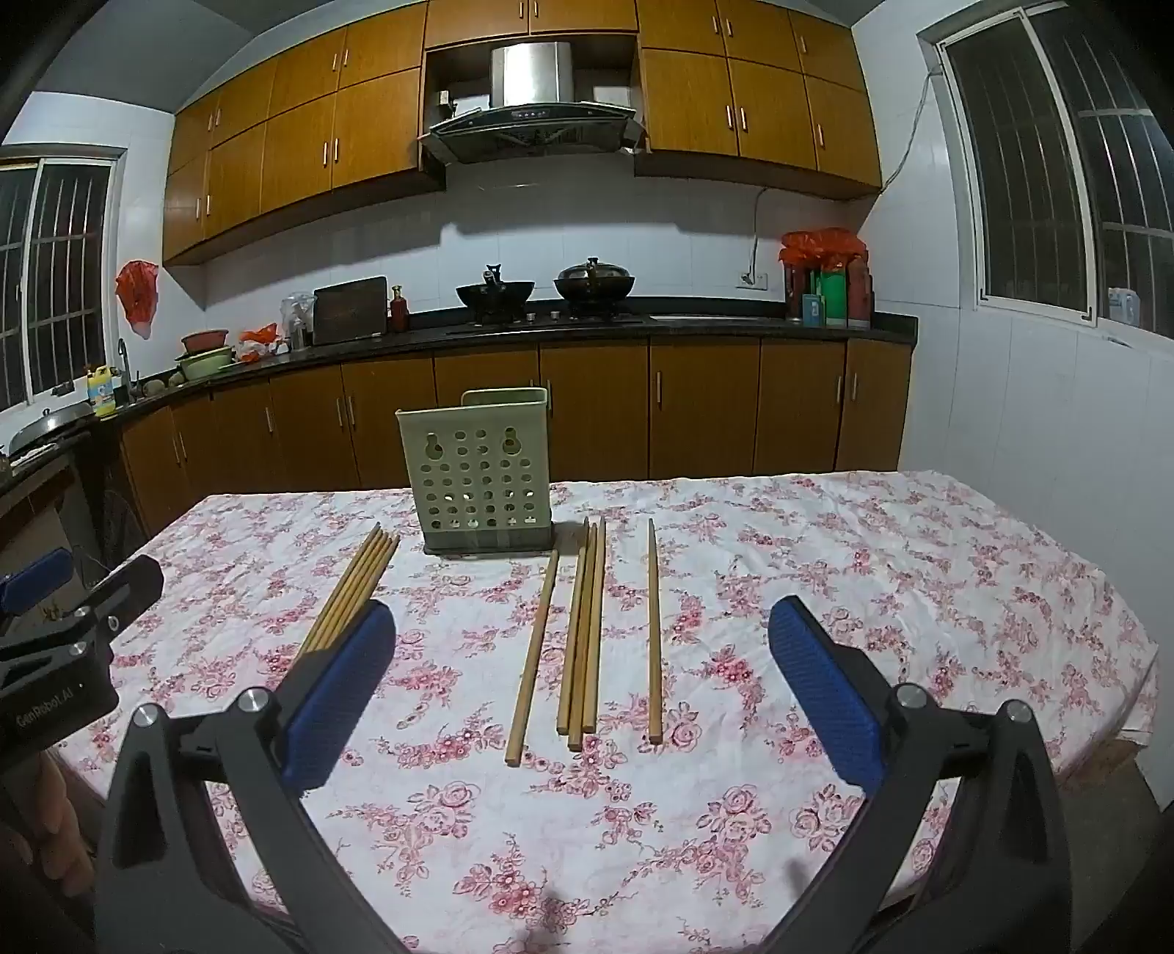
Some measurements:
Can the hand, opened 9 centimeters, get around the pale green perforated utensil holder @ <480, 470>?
no
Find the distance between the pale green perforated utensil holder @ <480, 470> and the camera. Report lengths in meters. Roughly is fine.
approximately 0.39 meters
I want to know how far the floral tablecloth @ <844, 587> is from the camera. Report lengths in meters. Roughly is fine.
approximately 0.34 meters
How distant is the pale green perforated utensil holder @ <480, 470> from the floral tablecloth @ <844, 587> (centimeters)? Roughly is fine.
approximately 34 centimeters
